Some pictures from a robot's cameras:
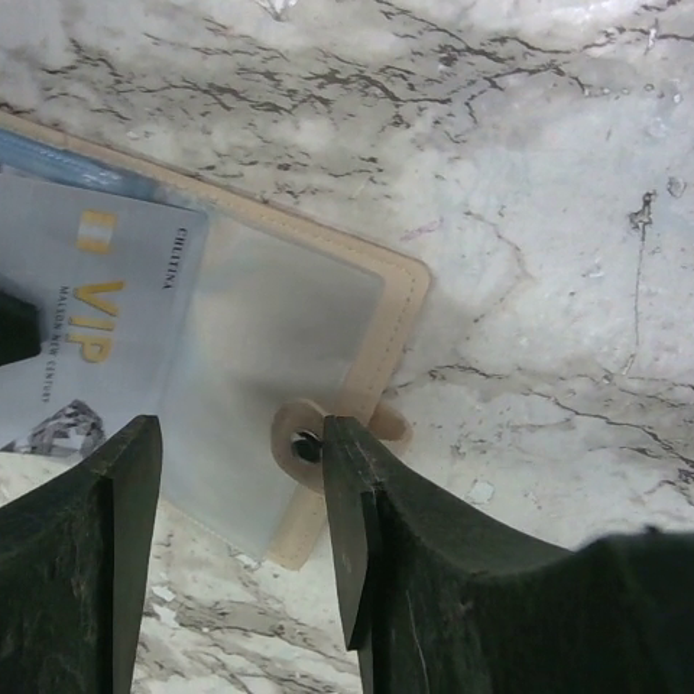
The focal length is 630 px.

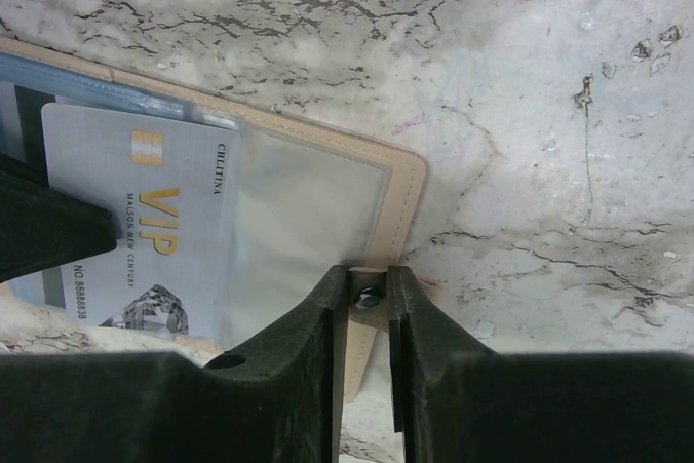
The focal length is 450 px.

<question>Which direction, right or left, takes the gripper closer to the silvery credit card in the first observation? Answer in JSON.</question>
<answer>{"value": "left"}</answer>
